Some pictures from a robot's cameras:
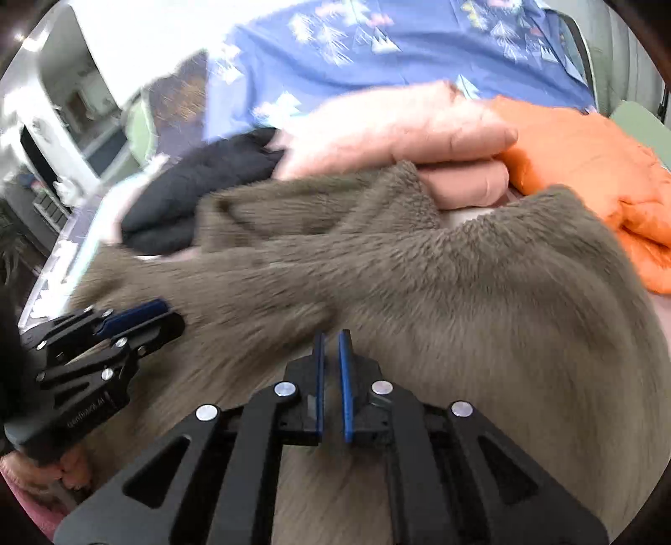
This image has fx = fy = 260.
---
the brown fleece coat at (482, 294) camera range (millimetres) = 132
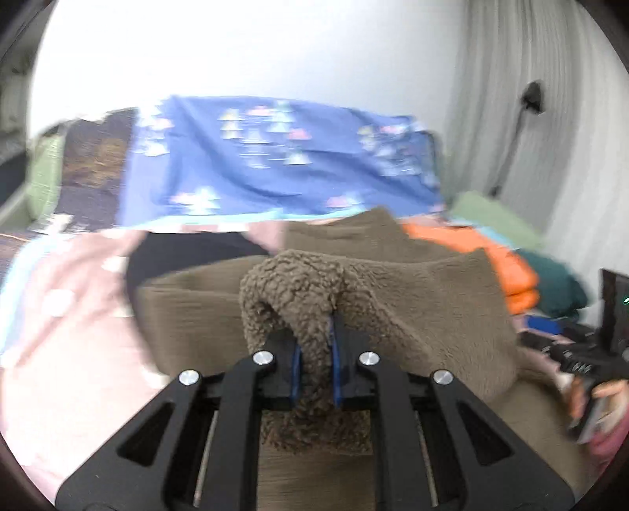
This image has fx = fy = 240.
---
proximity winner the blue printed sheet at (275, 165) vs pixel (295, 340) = pixel (295, 340)
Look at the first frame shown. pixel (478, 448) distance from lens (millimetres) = 48
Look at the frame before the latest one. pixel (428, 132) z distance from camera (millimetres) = 200
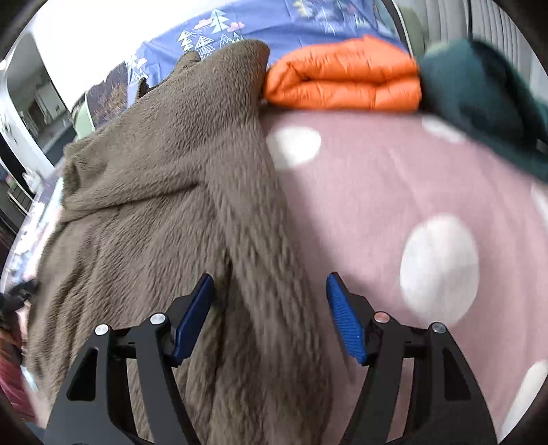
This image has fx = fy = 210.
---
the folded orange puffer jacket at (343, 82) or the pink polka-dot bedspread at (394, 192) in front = pink polka-dot bedspread
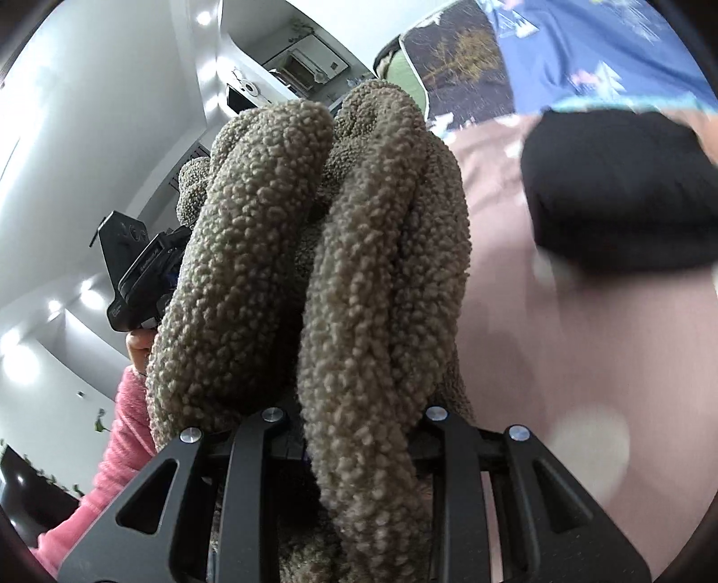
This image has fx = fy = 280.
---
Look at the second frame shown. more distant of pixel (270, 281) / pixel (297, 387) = pixel (270, 281)
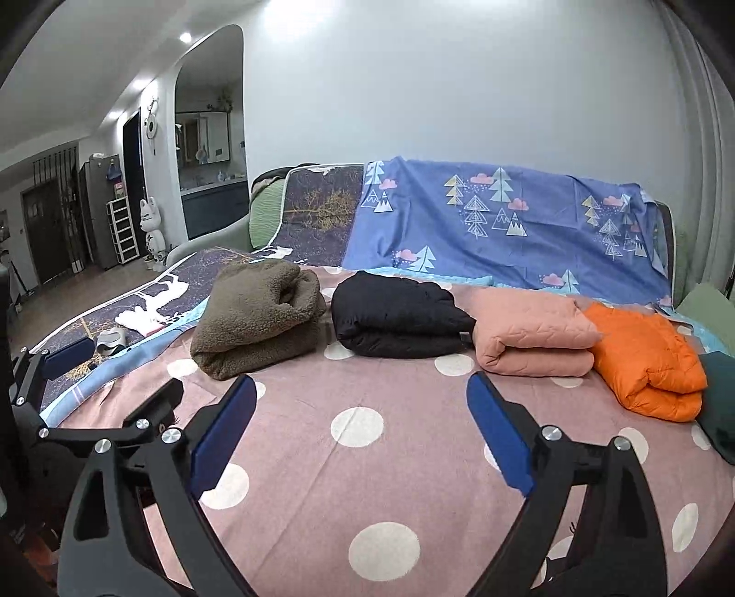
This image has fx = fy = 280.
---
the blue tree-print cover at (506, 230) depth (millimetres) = 977
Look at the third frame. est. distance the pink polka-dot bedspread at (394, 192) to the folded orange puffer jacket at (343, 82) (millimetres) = 173
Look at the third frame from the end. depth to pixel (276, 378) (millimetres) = 92
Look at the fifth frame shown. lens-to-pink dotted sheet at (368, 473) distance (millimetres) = 283
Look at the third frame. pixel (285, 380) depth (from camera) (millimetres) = 91
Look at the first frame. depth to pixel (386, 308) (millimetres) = 143
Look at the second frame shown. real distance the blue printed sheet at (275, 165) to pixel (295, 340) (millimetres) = 903
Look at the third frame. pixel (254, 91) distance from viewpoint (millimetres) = 227
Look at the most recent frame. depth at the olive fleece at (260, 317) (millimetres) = 444
